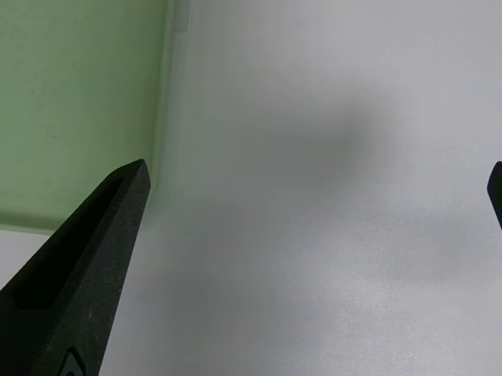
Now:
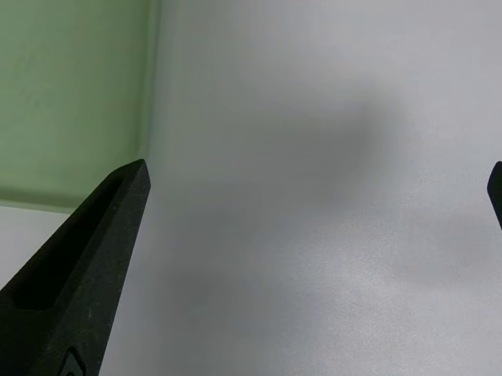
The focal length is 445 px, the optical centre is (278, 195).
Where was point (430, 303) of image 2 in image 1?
[425, 303]
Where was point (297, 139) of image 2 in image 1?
[291, 145]
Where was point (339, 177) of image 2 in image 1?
[333, 181]
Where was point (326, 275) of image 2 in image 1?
[322, 277]
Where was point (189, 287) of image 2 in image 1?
[188, 292]
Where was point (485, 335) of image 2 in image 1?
[480, 333]
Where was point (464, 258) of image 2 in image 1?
[457, 258]
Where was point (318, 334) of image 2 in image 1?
[315, 336]
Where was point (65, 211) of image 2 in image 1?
hidden
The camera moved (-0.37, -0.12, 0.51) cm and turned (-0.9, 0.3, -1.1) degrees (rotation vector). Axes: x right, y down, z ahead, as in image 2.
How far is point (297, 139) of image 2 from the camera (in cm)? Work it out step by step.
Match in image 1: (291, 145)
Lens distortion: small
With the camera's turn undone = (291, 145) rotated by (0.9, -0.3, 1.1) degrees = (290, 138)
Parallax in x = 290 - 297 = -7 px, too small to triangulate
Depth by eye ≈ 21.6 cm
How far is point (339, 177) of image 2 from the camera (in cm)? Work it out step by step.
Match in image 1: (333, 181)
Lens distortion: small
With the camera's turn undone = (333, 181) rotated by (0.9, -0.3, 1.1) degrees = (331, 175)
Parallax in x = 331 - 339 = -8 px, too small to triangulate
Depth by eye ≈ 21.6 cm
